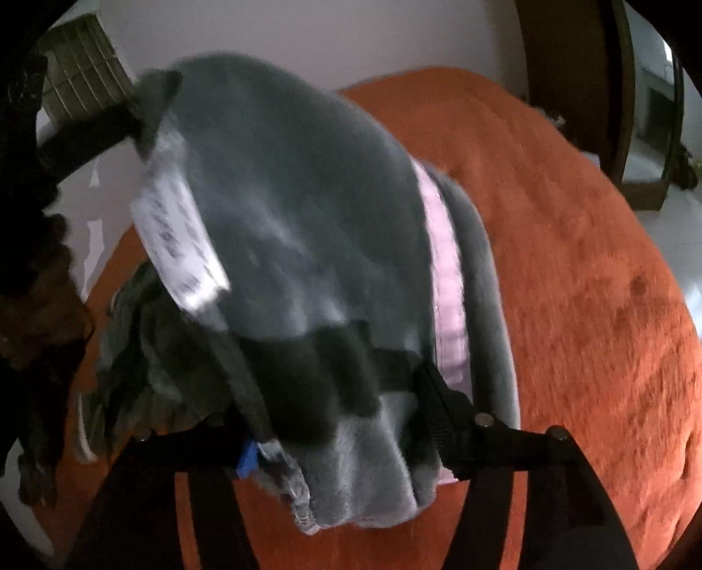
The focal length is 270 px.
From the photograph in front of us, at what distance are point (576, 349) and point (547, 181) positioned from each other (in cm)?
21.4

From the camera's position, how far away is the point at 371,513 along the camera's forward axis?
8.7cm

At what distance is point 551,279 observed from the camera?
183 millimetres

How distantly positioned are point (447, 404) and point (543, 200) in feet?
0.908

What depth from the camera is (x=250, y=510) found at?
157 millimetres

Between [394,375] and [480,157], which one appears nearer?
[394,375]

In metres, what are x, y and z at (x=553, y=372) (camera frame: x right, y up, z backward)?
(0.145, -0.056, -0.145)

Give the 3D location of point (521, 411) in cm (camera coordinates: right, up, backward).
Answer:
(11.5, -7.9, -14.2)

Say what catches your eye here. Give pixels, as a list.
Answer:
- orange bedspread (592, 285)
- white label (176, 237)
- grey fleece garment (299, 228)

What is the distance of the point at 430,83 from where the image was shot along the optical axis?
0.545 metres

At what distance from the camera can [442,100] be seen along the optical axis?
45.1cm

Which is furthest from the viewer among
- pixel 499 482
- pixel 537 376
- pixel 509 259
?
pixel 509 259

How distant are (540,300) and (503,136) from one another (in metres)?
0.298

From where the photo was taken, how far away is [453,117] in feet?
1.279

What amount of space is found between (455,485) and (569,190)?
324 mm

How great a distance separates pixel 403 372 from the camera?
0.096 m

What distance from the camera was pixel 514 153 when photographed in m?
0.286

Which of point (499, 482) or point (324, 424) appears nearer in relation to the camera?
point (499, 482)
